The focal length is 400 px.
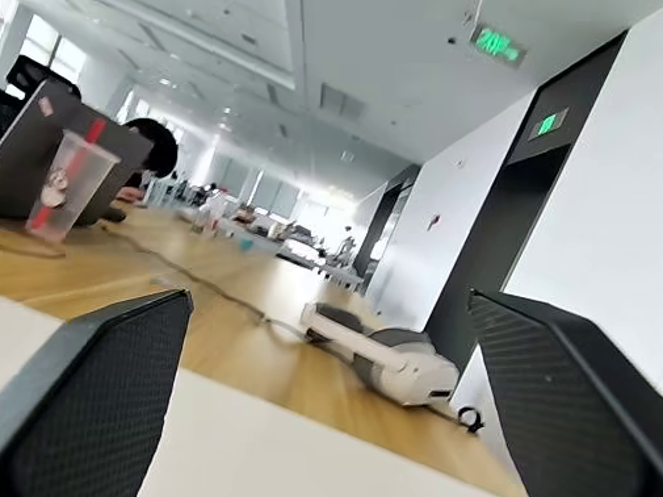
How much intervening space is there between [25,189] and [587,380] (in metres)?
0.772

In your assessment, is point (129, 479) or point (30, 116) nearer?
point (129, 479)

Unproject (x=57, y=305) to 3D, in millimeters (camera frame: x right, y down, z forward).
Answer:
(-305, 64, 444)

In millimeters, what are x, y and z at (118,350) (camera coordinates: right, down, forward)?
(-37, 18, 69)

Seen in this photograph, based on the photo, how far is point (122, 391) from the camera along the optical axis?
0.230 feet

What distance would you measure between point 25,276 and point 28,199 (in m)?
0.228

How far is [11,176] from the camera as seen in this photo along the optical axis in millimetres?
598

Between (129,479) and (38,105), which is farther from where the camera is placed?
(38,105)

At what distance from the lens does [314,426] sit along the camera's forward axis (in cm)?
40.8

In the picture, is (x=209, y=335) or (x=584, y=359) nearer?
(x=584, y=359)

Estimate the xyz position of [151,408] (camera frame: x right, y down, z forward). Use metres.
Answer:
(-0.037, 0.032, 0.079)

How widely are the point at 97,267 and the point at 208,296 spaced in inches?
6.95

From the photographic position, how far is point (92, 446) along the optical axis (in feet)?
0.203

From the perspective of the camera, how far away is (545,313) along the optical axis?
0.071 m

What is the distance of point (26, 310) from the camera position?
0.393m

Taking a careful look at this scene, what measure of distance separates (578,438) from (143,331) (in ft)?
0.256

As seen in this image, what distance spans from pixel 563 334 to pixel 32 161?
743mm

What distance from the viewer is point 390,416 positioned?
0.539m

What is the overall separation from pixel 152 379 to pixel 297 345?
0.605 meters

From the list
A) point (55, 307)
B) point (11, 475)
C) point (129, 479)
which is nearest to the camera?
point (11, 475)

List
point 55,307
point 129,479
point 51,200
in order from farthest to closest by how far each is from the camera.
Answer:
point 51,200
point 55,307
point 129,479

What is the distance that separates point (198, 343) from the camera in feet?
1.650

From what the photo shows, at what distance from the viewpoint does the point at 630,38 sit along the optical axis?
5.795 feet
